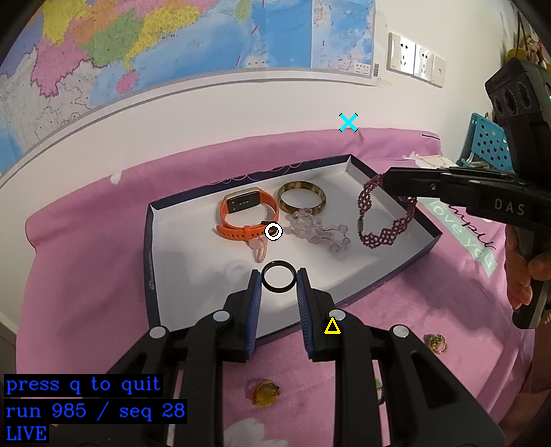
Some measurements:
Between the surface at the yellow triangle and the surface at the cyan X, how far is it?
Approx. 38.8 centimeters
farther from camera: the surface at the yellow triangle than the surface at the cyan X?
No
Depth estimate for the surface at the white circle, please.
Approx. 22.4 centimeters
